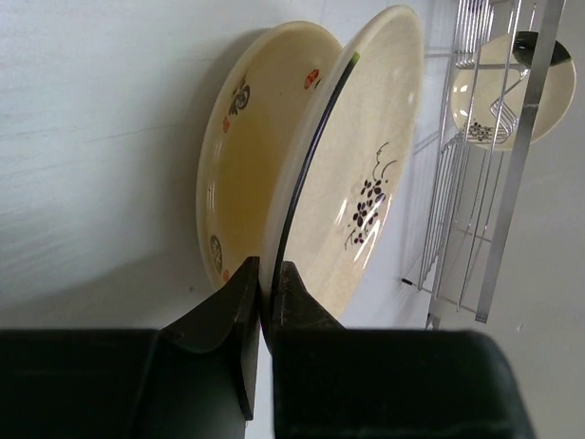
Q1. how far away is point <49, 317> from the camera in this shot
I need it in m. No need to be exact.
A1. 0.11

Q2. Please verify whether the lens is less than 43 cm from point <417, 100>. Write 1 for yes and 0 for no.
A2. 1

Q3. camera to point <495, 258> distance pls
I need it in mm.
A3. 426

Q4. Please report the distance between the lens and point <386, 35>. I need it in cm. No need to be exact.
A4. 15

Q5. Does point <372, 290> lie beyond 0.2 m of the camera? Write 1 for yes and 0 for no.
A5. 1

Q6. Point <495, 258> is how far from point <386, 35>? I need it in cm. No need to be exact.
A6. 36

